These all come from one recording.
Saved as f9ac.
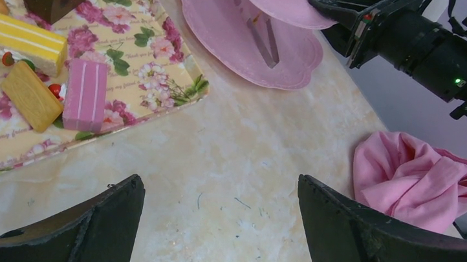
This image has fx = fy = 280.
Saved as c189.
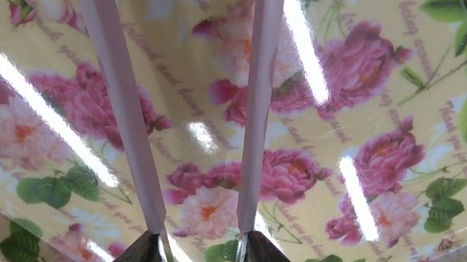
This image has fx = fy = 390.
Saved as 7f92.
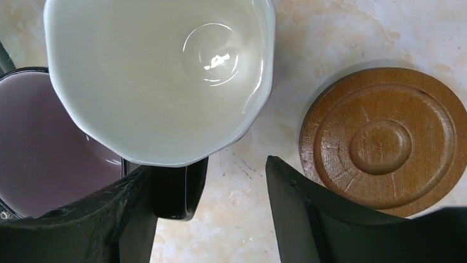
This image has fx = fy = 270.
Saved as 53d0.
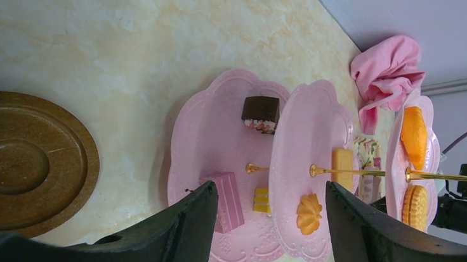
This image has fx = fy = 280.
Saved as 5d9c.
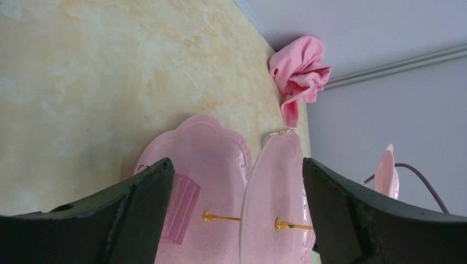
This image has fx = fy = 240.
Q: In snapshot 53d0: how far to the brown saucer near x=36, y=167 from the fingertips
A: Approx. 0.192 metres
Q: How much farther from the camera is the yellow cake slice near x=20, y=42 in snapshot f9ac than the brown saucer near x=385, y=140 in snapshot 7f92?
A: 0.058 metres
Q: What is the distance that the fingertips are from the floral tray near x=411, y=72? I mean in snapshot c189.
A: Approx. 0.096 metres
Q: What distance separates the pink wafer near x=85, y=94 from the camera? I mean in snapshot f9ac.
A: Approx. 0.257 metres
